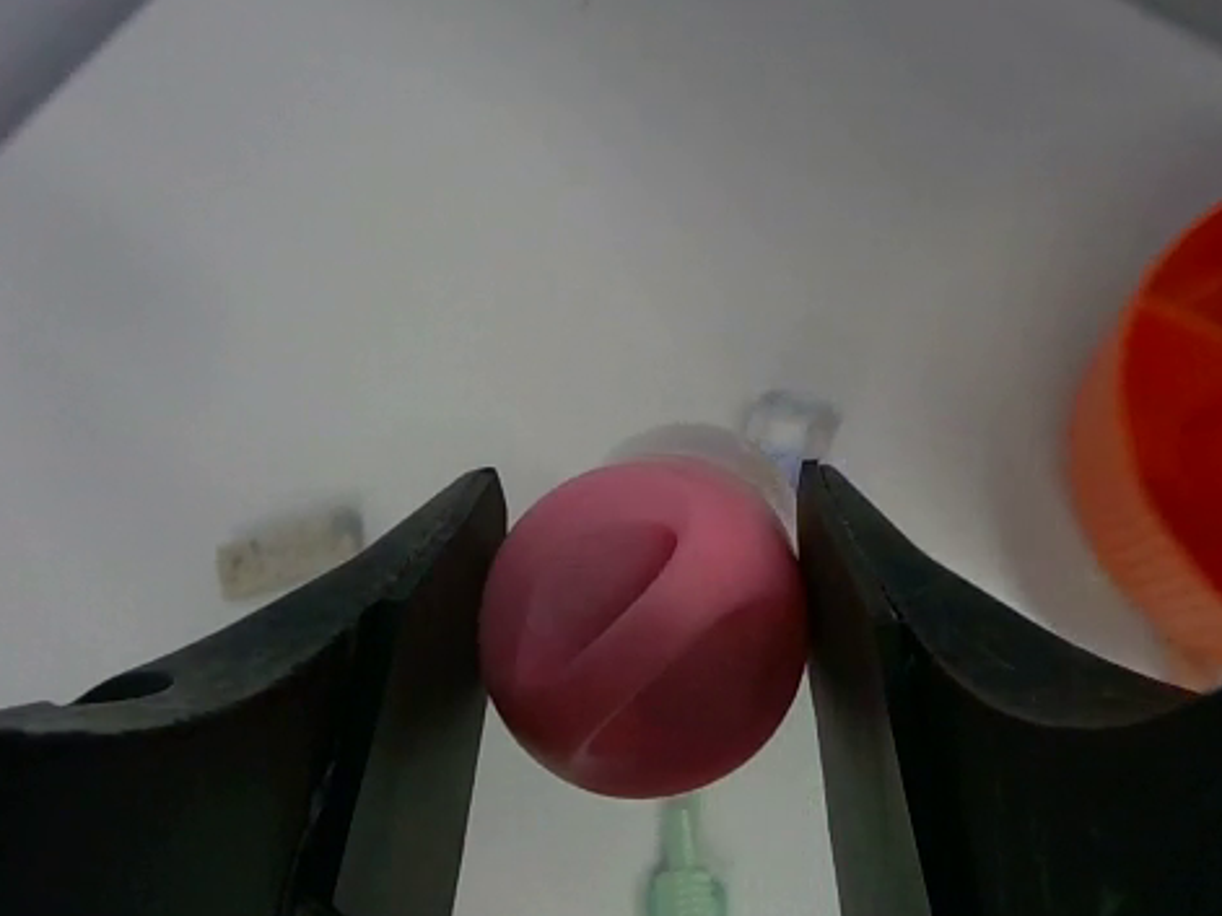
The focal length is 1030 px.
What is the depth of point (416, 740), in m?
0.096
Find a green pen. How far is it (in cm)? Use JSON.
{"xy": [686, 896], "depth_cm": 33.1}
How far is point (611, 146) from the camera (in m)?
0.426
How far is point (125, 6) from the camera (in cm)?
48.9
